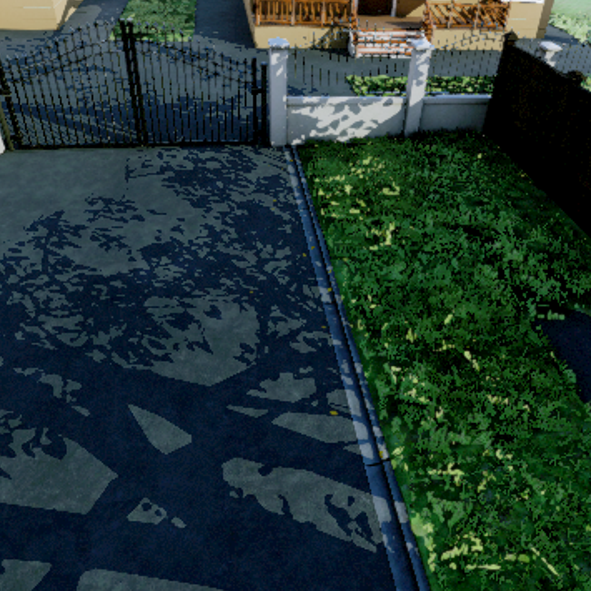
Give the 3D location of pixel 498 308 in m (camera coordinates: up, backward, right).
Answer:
(-0.17, -8.30, 3.23)

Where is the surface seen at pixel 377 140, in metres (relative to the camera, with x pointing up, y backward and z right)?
(3.94, -12.86, 2.08)

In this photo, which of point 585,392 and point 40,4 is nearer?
point 585,392

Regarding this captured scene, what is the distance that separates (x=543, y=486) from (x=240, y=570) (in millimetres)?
3452

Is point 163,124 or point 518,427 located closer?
point 518,427

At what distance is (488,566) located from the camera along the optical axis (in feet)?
18.7

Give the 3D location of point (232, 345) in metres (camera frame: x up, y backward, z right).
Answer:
(-0.65, -7.93, -0.87)

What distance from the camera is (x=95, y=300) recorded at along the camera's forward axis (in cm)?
856

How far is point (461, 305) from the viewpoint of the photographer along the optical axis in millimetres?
8472

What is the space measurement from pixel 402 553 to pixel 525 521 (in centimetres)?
141

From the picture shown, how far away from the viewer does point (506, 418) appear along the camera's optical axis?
698 cm

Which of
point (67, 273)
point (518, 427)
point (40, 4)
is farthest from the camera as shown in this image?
point (40, 4)

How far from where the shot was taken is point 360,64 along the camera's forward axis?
1785cm

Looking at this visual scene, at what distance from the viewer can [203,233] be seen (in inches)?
391

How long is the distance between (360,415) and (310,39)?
16093 millimetres

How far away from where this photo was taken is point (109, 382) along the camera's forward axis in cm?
742

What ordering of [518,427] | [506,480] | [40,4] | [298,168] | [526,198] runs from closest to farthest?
[506,480], [518,427], [526,198], [298,168], [40,4]

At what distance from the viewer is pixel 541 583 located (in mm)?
5602

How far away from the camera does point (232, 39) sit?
19486mm

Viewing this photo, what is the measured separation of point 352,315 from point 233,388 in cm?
215

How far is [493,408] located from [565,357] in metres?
1.61

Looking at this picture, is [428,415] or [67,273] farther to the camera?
[67,273]

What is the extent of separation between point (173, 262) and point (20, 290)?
2316 mm
